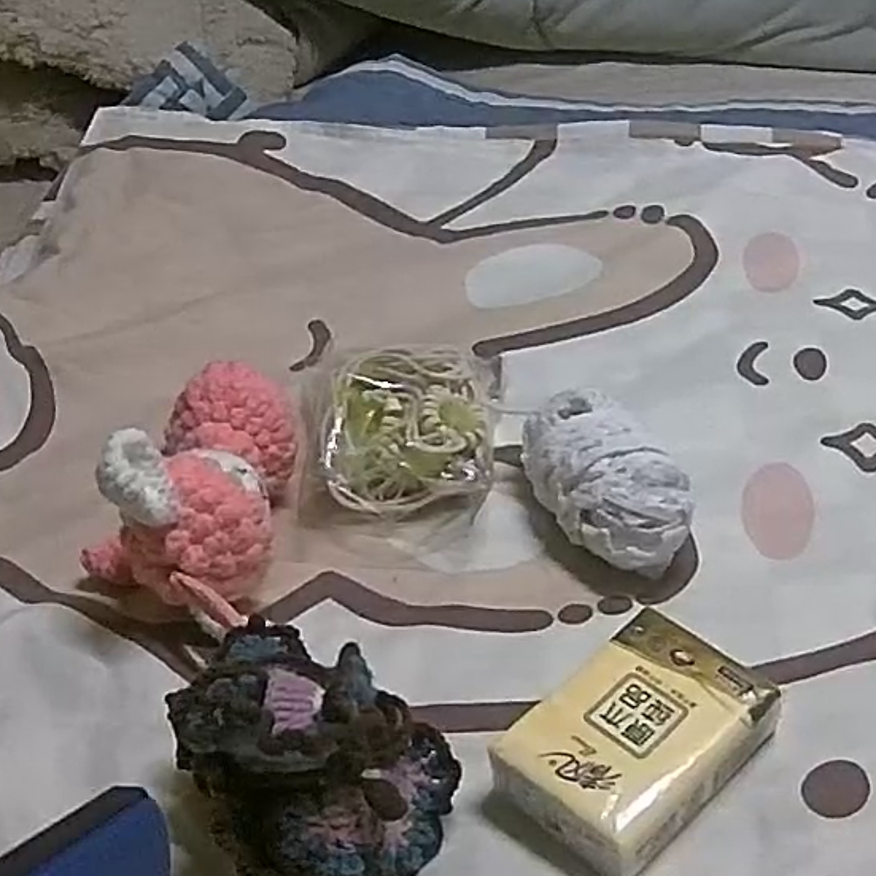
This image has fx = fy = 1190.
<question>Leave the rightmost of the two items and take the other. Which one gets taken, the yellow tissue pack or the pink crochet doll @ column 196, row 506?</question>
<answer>the pink crochet doll</answer>
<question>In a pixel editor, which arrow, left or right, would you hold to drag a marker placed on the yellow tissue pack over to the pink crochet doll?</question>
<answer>left</answer>
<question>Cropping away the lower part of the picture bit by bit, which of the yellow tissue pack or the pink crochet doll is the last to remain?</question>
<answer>the pink crochet doll</answer>
